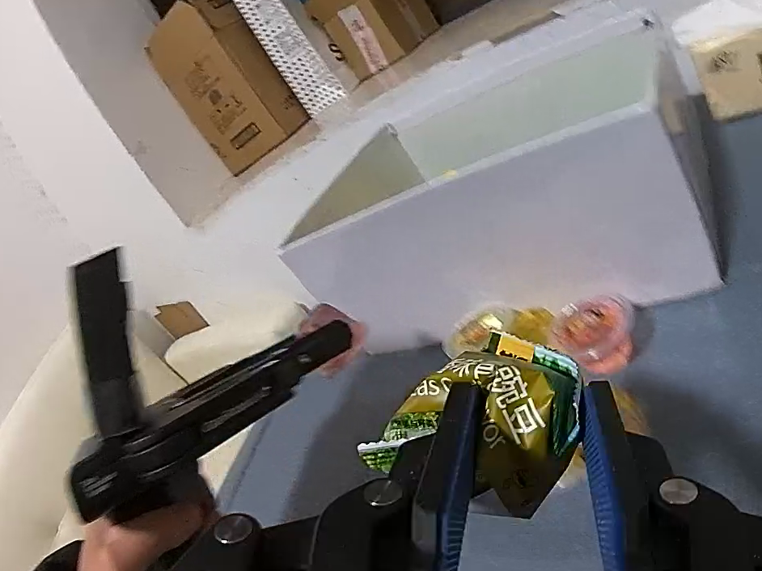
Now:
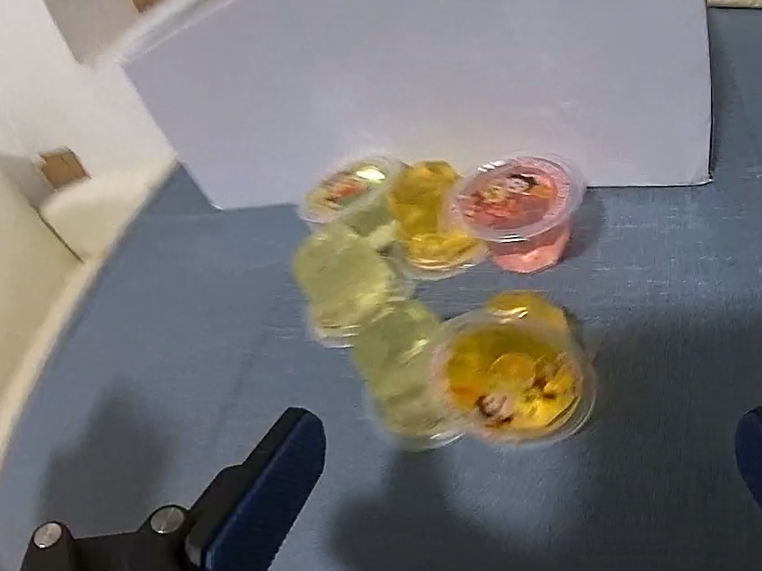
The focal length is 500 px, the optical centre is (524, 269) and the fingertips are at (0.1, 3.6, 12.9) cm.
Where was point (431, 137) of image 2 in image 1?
[528, 286]
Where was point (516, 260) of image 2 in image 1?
[598, 367]
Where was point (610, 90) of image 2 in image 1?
[637, 241]
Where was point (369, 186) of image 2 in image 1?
[492, 330]
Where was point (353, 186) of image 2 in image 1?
[482, 332]
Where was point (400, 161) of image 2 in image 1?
[512, 309]
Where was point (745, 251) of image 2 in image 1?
[747, 333]
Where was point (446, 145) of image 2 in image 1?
[539, 291]
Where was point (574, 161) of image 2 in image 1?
[623, 293]
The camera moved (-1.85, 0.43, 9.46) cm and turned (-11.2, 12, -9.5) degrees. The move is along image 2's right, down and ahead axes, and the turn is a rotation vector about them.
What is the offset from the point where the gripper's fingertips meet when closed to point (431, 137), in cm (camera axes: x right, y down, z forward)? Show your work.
Match in image 1: (528, 286)
Lens distortion: too large to triangulate
Estimated depth ≈ 20.3 cm
Right of the camera ≈ -3.9 cm
Down from the camera ≈ -5.6 cm
Offset = (right, down, depth) − fingertips = (-3.9, -5.6, 20.3) − (0.1, 3.6, 12.9) = (-4.0, -9.2, 7.4) cm
Is that point where the fingertips would close? no
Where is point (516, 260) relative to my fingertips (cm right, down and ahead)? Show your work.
Match in image 1: (598, 367)
Lens distortion: small
Without the rotation = (598, 367) rotated by (11.2, -12, 9.5) degrees = (484, 270)
Shift in x = 484 − 516 = -32 px
Pixels from centre = 484 − 524 = -40 px
Depth = (focal length × move right − pixels from centre × move ahead) ÷ shift = (500 × (-1.85) − (-40) × 9.46) ÷ (-32) = (-925 − (-378.4)) ÷ (-32) = -546.6 ÷ (-32) = 17.1 cm
Right of the camera = (x − centre x) × depth ÷ focal length = (516 − 524) × 17.1 ÷ 500 = -0.3 cm
Down from the camera = (y − centre y) × depth ÷ focal length = (260 − 269) × 17.1 ÷ 500 = -0.3 cm
Offset = (right, down, depth) − fingertips = (-0.3, -0.3, 17.1) − (0.1, 3.6, 12.9) = (-0.4, -3.9, 4.2) cm
Is that point where the fingertips would close? no
